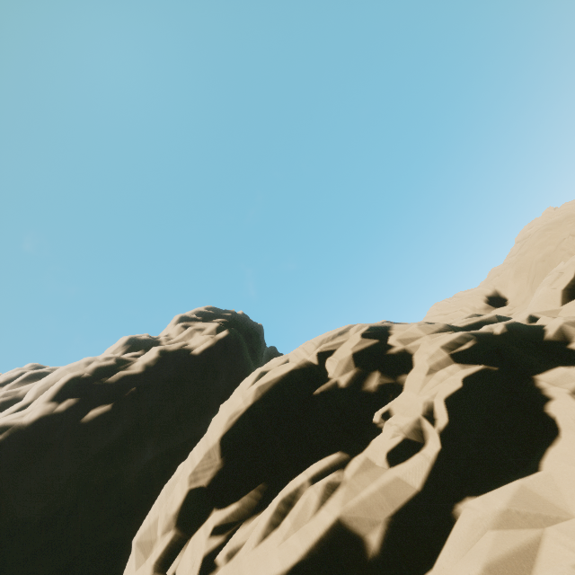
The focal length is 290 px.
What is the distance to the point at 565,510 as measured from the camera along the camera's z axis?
7117 mm

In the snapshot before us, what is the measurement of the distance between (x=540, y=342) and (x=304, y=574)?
12.1m

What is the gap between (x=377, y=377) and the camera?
12914 mm

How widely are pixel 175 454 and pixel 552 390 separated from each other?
25.5 meters

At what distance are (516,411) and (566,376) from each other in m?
2.28

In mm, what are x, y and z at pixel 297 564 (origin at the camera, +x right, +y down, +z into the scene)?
(256, 6861, 7117)

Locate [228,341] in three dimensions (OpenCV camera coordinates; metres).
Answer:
(-6.79, 6.27, 33.16)

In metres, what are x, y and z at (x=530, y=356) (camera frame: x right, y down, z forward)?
(9.71, 2.75, 11.48)

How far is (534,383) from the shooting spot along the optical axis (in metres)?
10.4

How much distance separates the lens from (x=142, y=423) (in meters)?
24.2

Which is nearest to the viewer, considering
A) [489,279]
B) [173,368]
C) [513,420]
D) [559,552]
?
[559,552]

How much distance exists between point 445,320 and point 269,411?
2292 centimetres

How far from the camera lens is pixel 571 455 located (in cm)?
812

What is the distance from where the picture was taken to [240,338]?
34.9 m

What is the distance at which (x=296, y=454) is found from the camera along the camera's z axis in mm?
10953

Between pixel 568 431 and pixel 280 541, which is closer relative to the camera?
pixel 280 541

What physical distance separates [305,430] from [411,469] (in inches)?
162

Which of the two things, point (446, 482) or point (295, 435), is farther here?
point (295, 435)

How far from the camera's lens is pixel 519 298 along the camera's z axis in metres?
25.9

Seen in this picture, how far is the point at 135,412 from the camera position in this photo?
965 inches

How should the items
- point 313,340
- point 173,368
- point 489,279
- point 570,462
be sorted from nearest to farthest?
point 570,462
point 313,340
point 173,368
point 489,279

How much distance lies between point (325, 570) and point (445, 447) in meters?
4.90

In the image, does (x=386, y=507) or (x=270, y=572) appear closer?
(x=270, y=572)
